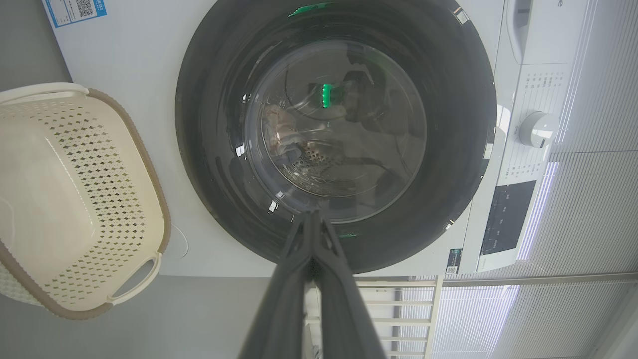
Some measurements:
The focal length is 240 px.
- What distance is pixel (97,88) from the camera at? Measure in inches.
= 15.8
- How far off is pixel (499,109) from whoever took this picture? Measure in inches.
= 14.4
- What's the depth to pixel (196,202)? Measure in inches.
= 18.9
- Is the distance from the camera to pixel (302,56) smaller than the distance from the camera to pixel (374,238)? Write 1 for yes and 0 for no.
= 1
